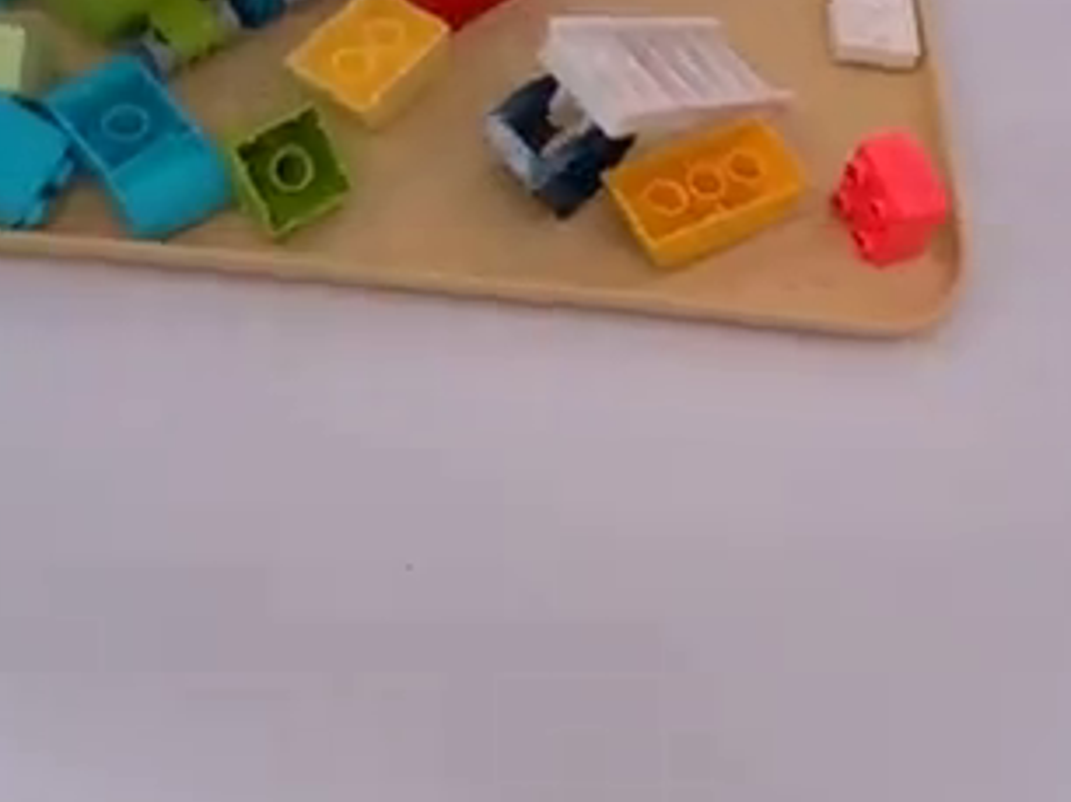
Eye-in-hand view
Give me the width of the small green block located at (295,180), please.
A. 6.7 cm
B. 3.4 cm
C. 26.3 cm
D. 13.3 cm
B
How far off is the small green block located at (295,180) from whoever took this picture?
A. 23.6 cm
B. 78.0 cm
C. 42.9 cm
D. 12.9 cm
C
